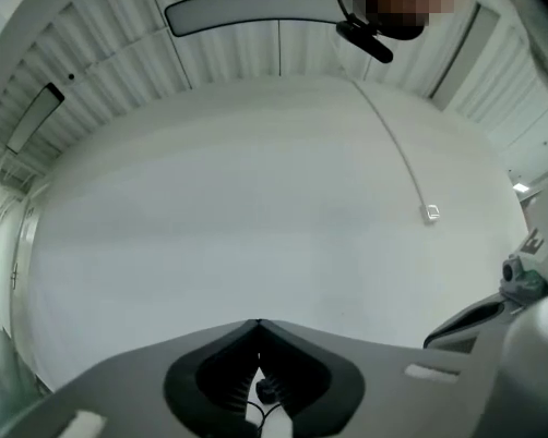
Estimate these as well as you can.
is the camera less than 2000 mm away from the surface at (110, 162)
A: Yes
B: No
A
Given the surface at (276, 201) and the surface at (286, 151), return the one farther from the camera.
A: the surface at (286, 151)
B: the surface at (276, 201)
A
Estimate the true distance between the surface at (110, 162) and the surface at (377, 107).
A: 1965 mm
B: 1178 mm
A
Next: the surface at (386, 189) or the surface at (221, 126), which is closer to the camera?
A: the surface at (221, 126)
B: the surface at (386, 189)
B
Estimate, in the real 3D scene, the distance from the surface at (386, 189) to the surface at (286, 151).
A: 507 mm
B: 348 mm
A
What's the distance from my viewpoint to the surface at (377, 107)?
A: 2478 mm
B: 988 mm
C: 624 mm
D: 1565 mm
B
